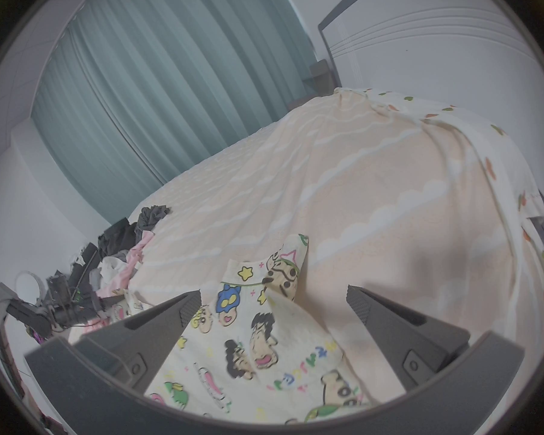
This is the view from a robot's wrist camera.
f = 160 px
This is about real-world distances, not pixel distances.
[INFO] est. distance point <241, 183> to point <290, 223>: 26.0 cm
[INFO] distance point <158, 337> to point <285, 188>: 24.6 cm
[INFO] 3D dist point <179, 159> to point <280, 146>: 130.0 cm
